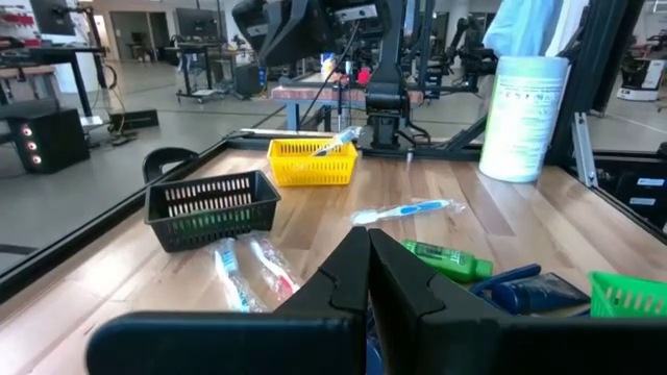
[INFO] the spot at pixel (133,32) or the spot at pixel (296,239) in front: the spot at pixel (296,239)
[INFO] less depth (the spot at pixel (461,176) vs the spot at pixel (178,55)): the spot at pixel (461,176)
[INFO] direct distance the spot at pixel (178,55)–the spot at pixel (574,67): 5.14 meters
